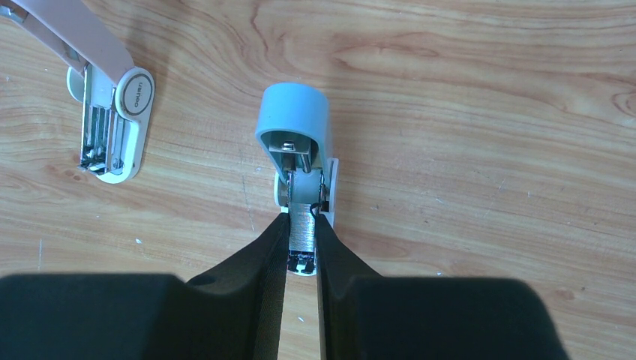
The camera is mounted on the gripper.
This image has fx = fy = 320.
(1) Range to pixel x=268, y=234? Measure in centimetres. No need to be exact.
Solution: Approximately 11 centimetres.
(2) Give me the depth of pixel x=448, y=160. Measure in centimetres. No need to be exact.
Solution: 16 centimetres from the camera.
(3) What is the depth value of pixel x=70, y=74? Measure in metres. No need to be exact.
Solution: Roughly 0.14 metres.
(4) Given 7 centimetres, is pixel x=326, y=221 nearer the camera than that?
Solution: Nope
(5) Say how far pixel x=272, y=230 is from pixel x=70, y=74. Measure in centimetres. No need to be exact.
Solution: Roughly 12 centimetres in a straight line.
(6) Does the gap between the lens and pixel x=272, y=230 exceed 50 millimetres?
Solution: Yep
